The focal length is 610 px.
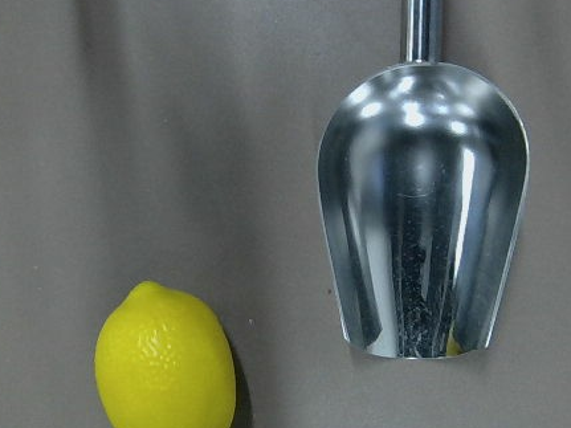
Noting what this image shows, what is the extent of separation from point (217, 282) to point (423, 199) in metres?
0.120

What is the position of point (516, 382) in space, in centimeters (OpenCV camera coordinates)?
(12.0, 8.7, 31.8)

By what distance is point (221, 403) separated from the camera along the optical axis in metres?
0.286

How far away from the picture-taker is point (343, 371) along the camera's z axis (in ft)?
1.073

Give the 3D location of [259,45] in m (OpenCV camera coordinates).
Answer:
(-0.015, -0.092, 0.336)

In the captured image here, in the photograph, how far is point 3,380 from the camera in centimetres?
34.5

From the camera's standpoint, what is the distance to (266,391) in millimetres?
331

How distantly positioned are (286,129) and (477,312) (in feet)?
0.449

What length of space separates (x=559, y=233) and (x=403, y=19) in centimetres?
13.7

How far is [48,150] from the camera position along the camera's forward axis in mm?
346

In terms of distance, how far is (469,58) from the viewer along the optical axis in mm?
326

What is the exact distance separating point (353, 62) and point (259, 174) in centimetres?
7.9

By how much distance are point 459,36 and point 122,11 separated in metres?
0.185

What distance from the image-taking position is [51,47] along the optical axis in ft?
1.141

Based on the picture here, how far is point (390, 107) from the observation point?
282mm

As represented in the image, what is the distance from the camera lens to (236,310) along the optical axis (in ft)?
1.093

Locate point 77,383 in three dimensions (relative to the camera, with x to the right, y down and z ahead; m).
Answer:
(-0.116, 0.095, 0.340)

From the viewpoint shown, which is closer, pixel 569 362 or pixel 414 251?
pixel 414 251

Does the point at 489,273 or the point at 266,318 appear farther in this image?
the point at 266,318

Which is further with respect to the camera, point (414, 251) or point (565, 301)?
point (565, 301)

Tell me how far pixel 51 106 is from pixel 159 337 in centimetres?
15.6
